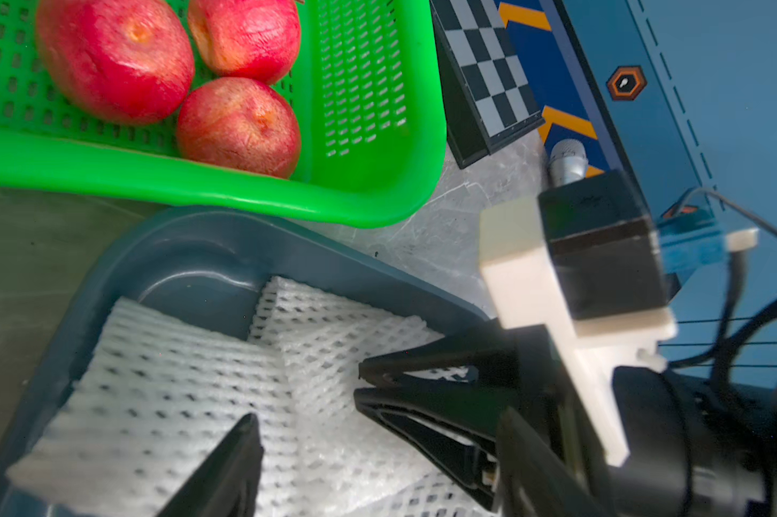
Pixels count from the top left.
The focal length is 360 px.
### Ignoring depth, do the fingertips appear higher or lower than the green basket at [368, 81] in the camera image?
lower

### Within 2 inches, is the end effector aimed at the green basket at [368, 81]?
no

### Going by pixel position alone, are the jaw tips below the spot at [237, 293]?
yes

